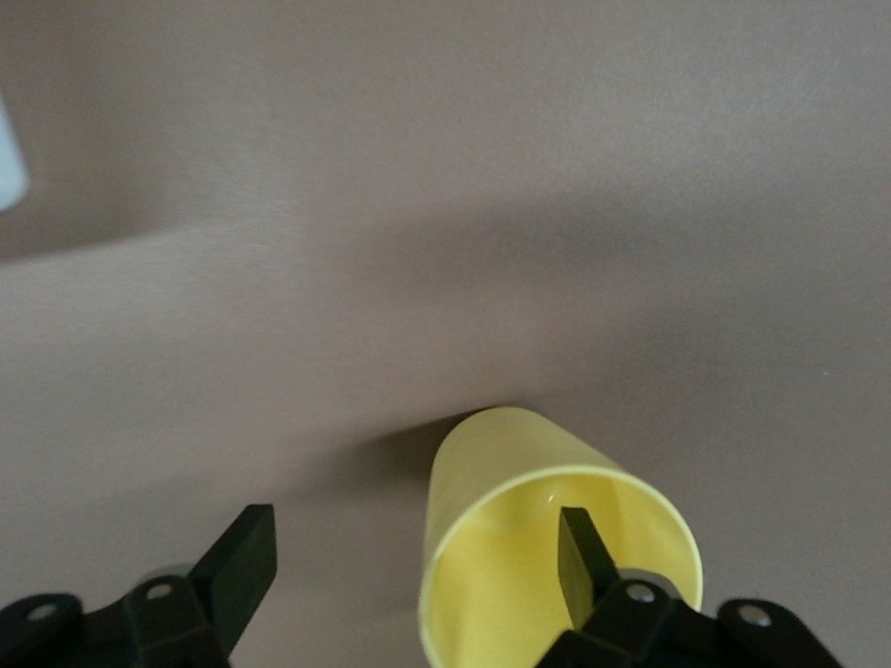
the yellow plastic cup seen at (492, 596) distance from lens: 0.174 metres
